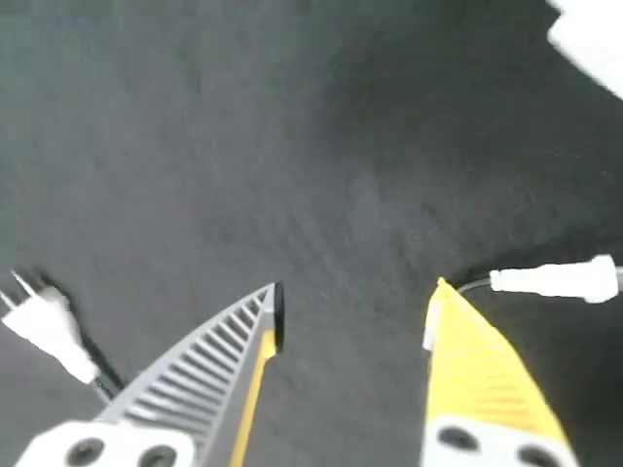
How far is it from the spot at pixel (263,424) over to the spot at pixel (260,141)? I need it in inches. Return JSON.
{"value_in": 5.1}

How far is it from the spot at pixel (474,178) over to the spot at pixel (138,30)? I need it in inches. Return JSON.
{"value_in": 5.7}

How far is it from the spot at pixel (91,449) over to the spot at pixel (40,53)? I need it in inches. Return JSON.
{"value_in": 6.7}

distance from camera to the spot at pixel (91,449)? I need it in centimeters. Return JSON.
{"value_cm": 7.2}

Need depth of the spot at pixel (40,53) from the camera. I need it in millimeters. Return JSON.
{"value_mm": 182}

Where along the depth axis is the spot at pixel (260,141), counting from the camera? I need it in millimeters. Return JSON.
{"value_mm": 179}

